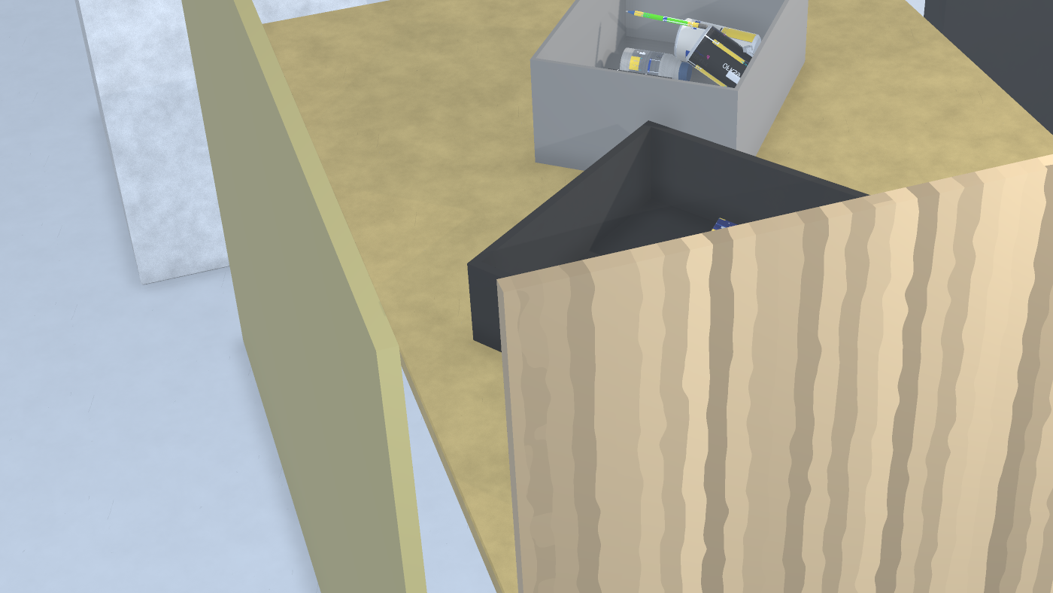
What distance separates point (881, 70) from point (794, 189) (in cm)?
52.0

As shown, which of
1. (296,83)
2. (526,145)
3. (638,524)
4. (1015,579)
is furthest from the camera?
(296,83)

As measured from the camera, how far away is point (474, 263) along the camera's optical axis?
2151 mm

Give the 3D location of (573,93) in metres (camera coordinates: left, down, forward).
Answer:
(-0.066, -0.284, 2.457)

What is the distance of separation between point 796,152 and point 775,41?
0.532 feet

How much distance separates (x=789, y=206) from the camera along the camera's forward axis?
7.573 ft

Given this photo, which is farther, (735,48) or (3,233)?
(3,233)

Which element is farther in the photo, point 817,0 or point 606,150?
point 817,0

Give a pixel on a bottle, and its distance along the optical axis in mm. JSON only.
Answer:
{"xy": [655, 64], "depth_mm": 2679}

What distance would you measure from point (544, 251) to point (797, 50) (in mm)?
653

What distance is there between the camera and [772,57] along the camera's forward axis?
8.264 ft

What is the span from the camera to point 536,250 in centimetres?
225.2

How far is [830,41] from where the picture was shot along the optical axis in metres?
2.800

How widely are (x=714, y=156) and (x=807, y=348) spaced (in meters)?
0.753

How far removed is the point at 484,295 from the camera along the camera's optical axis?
2164 mm

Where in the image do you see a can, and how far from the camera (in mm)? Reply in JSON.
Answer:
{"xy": [719, 57], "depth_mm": 2601}

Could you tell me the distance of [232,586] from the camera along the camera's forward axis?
2796 mm

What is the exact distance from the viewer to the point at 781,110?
8.653ft

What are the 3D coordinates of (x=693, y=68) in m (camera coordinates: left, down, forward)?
(-0.261, -0.357, 2.745)
